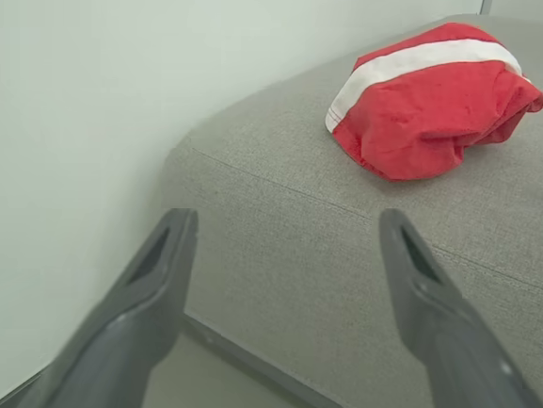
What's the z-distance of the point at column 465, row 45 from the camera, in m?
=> 0.407
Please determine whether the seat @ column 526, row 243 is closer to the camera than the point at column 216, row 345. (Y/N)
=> Y
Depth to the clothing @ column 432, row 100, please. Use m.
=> 0.390
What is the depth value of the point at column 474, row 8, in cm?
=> 161.4
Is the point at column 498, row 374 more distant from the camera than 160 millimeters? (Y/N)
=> N
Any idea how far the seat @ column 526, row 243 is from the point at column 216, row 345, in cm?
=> 44.7
